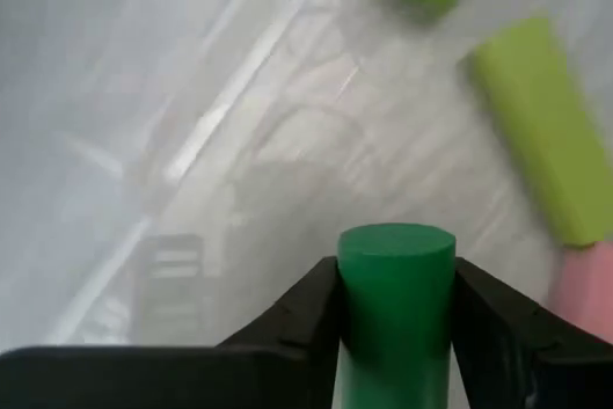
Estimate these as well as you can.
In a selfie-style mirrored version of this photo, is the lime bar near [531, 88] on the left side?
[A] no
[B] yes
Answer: B
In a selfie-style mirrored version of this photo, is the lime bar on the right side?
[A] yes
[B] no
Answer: B
